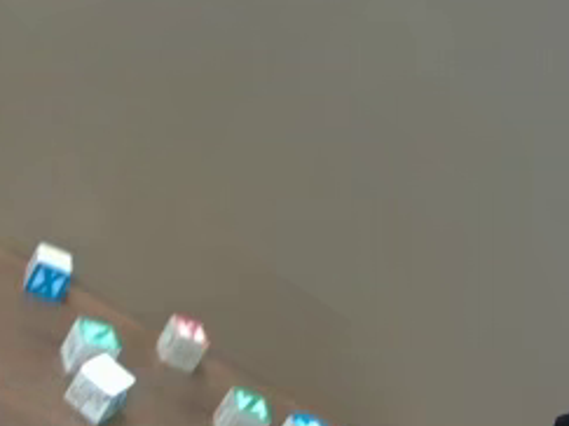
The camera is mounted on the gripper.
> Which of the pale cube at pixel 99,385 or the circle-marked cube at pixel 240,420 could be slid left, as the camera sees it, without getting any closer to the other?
The pale cube.
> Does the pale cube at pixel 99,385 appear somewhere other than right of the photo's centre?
Yes.
